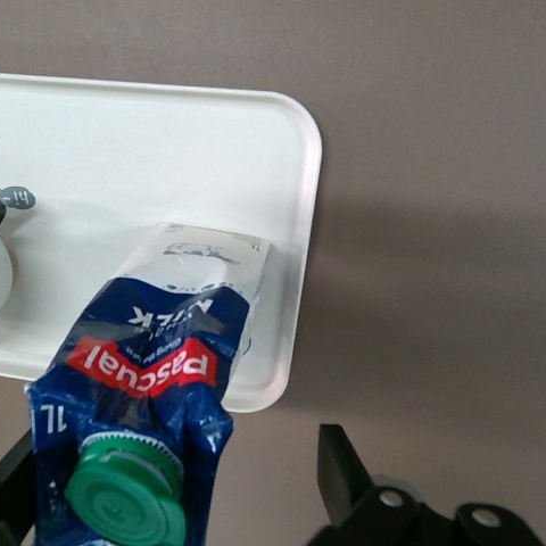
(1) If you had to move the tray at <91, 162> by hand to line it up with the gripper, which sideways direction in the image would you move it?
Solution: right
(2) Would a 30 cm forward shift leave the gripper's fingertips short of the tray at <91, 162>? Answer yes or no.
Solution: no
